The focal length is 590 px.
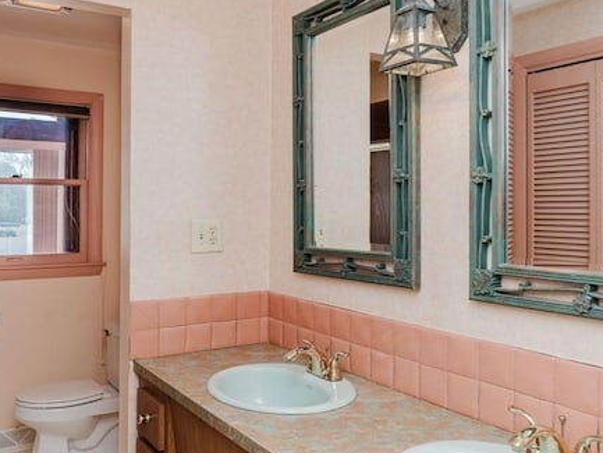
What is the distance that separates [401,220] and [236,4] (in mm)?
1091

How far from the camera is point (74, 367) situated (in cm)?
338

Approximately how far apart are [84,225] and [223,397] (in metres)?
2.16

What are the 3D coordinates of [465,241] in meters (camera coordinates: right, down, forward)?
(0.41, 0.04, 1.47)

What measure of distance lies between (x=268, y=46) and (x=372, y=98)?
2.14 ft

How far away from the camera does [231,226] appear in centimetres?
218

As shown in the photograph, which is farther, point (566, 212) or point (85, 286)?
point (85, 286)

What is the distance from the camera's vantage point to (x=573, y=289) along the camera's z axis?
1.23 metres

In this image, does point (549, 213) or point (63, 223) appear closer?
point (549, 213)

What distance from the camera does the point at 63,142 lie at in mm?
3381

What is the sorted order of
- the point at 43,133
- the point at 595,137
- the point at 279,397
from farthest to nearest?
the point at 43,133 → the point at 279,397 → the point at 595,137

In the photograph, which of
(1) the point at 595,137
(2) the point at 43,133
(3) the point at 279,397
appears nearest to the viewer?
(1) the point at 595,137

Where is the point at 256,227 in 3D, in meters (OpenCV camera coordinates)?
(-0.17, 0.00, 2.24)

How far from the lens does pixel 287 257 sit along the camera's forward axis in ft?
7.10

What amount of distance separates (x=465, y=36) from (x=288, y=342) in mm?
1210

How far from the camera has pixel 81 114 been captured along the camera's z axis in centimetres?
338

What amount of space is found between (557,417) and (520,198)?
1.57 ft

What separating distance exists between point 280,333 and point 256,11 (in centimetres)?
121

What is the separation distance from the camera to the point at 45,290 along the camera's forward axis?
3.27 meters

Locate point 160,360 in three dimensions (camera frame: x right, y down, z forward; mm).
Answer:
(-468, 444, 1976)

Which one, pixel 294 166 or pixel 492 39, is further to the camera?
pixel 294 166

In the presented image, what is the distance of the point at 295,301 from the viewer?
82.4 inches

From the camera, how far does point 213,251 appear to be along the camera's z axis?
7.01ft
